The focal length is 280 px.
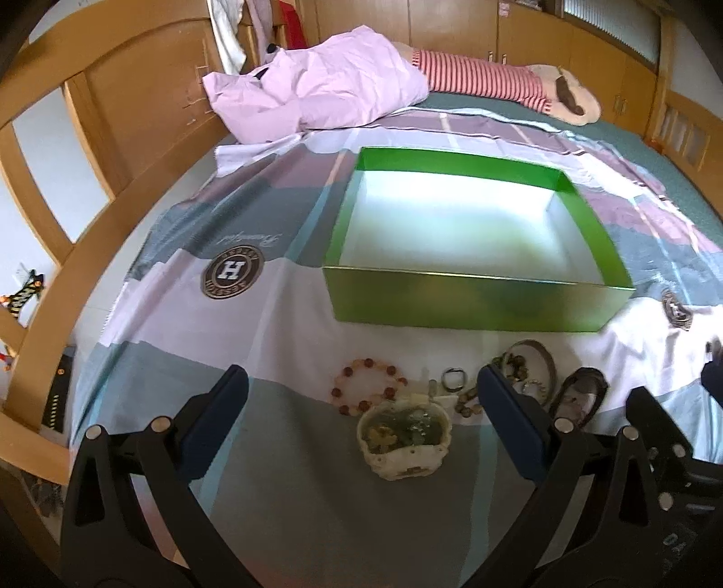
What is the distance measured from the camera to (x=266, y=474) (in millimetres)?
166

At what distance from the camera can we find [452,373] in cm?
20.9

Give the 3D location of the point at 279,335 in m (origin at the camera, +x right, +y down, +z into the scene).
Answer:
(-0.074, 0.043, 0.242)

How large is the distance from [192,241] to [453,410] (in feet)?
1.12

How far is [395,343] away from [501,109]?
0.86 meters

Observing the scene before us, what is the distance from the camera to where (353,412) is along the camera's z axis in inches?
7.74

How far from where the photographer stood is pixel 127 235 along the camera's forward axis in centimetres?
33.3

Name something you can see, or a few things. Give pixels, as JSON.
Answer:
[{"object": "red bead bracelet", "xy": [368, 386]}, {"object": "little ring", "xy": [453, 379]}, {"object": "small cream basket", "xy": [403, 446]}]

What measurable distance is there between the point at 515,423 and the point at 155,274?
0.36m

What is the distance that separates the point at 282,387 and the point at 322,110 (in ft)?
1.65

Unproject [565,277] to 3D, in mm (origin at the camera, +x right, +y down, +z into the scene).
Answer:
(234, -13, 257)

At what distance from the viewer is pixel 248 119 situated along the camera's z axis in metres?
0.43

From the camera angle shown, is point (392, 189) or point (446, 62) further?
point (446, 62)

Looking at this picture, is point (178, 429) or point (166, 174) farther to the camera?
point (166, 174)

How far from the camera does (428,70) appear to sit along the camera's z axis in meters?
0.72

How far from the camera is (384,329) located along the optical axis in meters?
0.24

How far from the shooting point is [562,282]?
167mm
